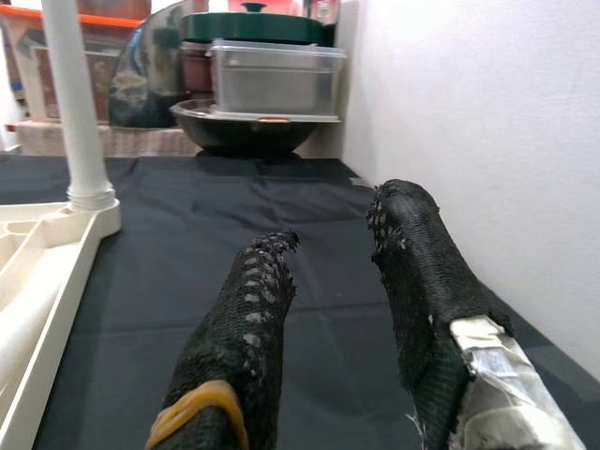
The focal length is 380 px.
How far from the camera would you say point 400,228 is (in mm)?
79

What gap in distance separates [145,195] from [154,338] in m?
0.35

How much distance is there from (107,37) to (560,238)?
1.18 m

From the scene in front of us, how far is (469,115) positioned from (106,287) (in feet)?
1.67

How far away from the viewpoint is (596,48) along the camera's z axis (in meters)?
0.37

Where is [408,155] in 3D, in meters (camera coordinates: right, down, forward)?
(0.197, -0.114, 0.682)

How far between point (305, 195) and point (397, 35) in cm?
35.5

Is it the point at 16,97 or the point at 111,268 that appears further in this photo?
the point at 16,97

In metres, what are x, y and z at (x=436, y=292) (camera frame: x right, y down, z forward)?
(0.023, 0.012, 0.063)

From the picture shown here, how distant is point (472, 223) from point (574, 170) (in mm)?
151

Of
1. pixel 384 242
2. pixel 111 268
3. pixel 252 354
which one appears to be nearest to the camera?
pixel 252 354

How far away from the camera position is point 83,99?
431 millimetres

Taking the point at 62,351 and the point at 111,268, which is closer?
the point at 62,351

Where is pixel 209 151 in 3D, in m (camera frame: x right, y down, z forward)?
(-0.223, -0.167, 0.943)

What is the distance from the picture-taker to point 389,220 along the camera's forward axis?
8.4 centimetres

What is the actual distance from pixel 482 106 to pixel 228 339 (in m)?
0.55

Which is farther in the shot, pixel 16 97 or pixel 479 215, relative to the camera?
pixel 16 97

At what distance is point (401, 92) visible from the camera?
2.322 ft

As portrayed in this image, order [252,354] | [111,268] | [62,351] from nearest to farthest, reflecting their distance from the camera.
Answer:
[252,354], [62,351], [111,268]

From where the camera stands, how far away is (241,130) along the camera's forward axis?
87.6 cm

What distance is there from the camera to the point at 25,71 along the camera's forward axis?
1053 mm

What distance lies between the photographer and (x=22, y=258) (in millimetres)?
382

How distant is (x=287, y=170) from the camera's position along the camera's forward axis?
85.8cm
